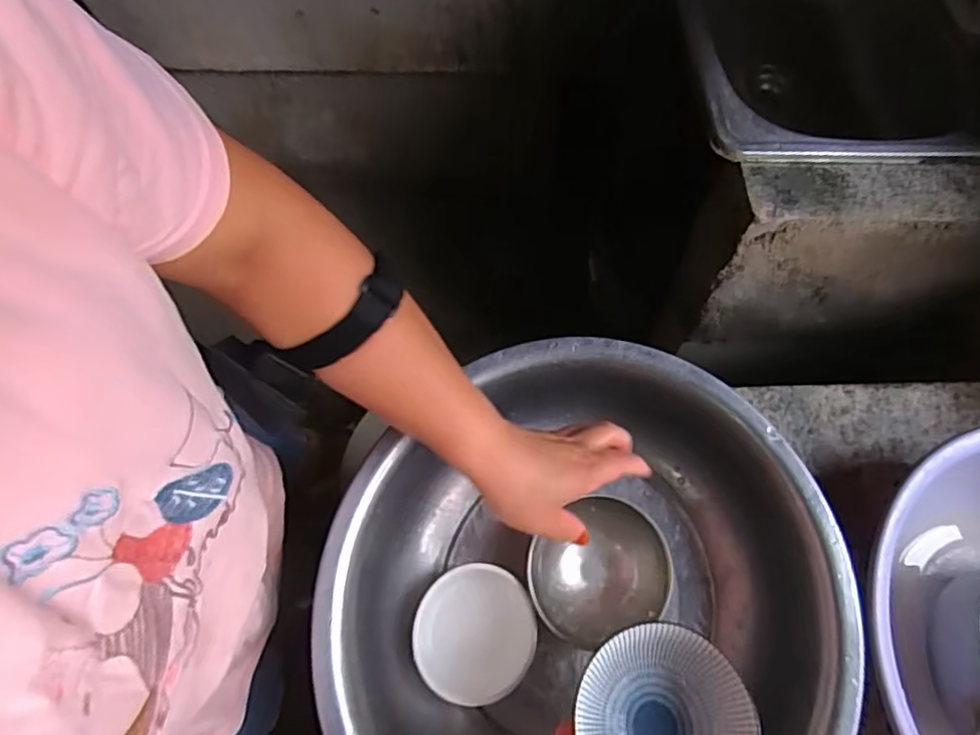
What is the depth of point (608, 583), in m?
0.49
